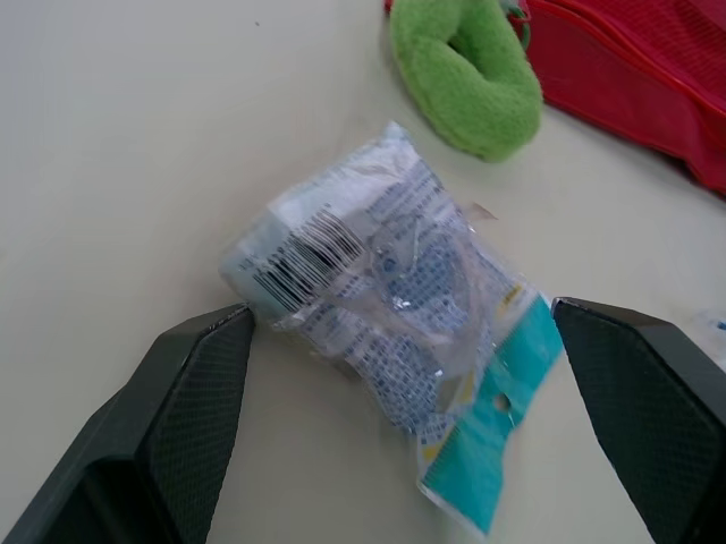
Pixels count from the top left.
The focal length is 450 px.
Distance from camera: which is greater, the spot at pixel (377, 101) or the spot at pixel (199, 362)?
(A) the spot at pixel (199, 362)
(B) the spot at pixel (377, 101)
(B)
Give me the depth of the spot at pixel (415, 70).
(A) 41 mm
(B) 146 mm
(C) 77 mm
(B)
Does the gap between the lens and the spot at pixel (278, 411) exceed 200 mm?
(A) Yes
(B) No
(B)
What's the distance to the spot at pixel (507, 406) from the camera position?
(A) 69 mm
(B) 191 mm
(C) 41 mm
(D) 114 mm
(D)
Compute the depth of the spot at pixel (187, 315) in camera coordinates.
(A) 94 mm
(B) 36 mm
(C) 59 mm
(A)
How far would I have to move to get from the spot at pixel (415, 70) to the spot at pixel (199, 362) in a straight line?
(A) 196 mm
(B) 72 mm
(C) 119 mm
(C)
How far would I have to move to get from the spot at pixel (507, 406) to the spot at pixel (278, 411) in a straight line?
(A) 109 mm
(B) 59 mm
(B)
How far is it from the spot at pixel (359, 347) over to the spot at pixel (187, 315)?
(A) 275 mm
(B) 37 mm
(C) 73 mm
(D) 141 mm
(B)
